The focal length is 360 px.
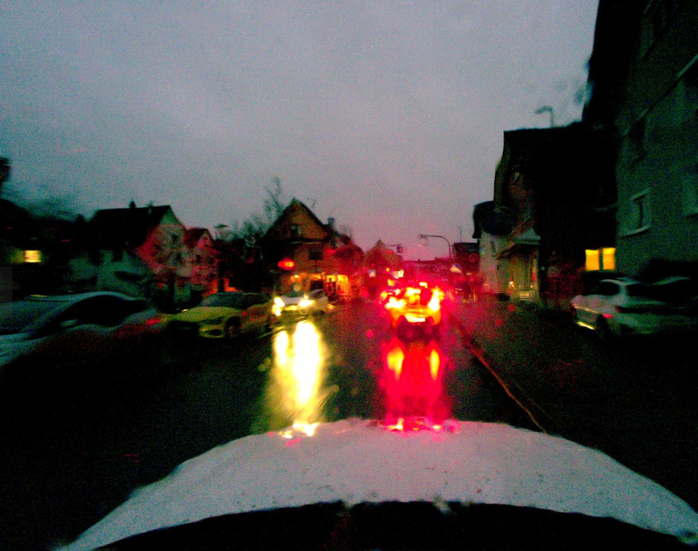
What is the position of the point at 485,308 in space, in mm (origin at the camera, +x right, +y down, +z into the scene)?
(7352, 1751, 18297)

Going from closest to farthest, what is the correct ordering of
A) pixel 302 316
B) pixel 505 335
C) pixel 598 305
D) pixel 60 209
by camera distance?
pixel 598 305
pixel 505 335
pixel 60 209
pixel 302 316

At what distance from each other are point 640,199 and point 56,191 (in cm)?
1777

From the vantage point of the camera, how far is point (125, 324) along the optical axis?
767 cm

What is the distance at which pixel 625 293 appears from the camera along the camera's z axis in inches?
258

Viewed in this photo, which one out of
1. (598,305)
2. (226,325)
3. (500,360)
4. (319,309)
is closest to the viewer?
(500,360)

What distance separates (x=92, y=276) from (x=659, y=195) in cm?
4649

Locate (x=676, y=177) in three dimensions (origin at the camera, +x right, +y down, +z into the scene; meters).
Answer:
(8.22, -2.42, 8.09)

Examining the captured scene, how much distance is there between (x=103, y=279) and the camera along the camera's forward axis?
131 feet

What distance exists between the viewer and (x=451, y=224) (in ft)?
87.2

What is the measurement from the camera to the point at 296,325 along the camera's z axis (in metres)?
18.5

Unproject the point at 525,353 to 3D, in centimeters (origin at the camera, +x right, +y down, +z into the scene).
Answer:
(365, 160, 693)

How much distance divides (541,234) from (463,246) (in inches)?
364

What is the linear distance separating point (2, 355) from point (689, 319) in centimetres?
1112

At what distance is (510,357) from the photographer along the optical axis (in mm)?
6699

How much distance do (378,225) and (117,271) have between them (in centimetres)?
2725

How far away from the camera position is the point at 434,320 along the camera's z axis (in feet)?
35.7

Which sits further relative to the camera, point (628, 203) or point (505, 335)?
point (628, 203)

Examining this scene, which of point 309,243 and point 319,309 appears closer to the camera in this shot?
point 319,309

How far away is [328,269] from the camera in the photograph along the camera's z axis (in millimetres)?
46805

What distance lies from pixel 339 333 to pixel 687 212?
32.4 feet

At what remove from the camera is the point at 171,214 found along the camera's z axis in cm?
4436

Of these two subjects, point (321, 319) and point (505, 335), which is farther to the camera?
point (321, 319)
